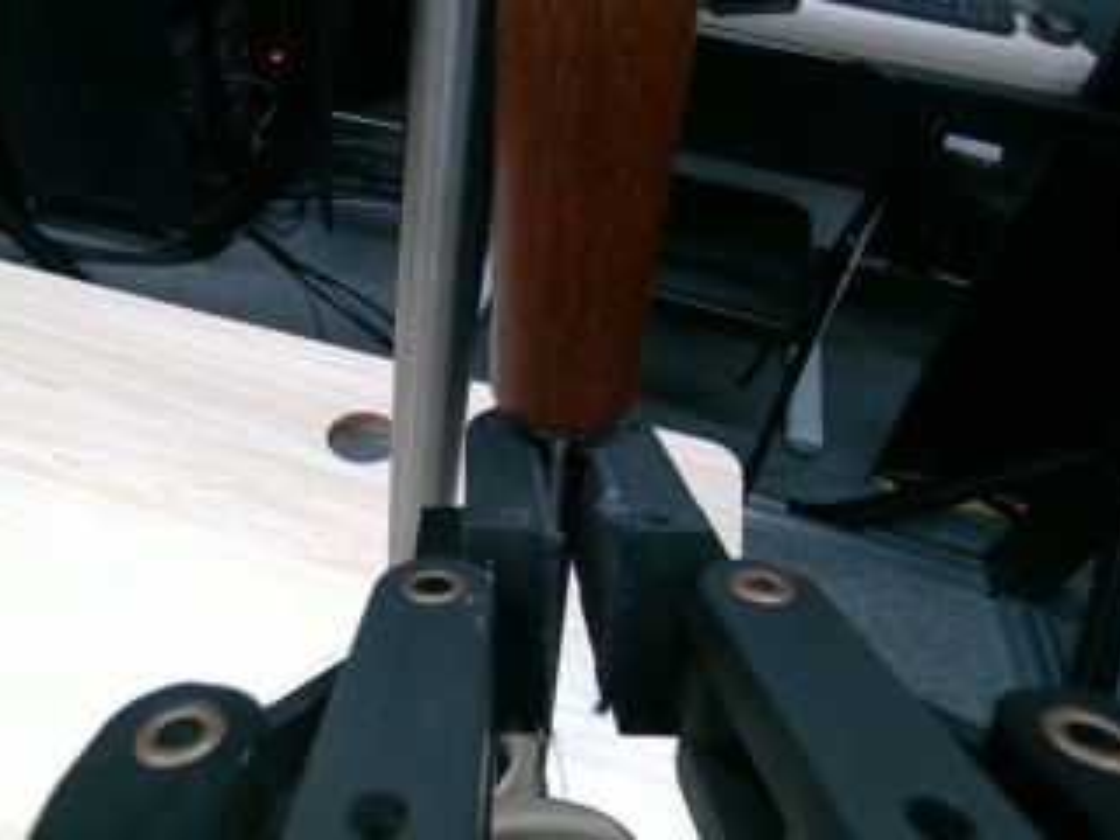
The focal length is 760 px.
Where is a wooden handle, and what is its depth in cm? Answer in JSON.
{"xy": [593, 54], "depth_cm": 7.2}
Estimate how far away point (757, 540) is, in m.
1.33
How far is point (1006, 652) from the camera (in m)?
1.20
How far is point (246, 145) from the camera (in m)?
1.92
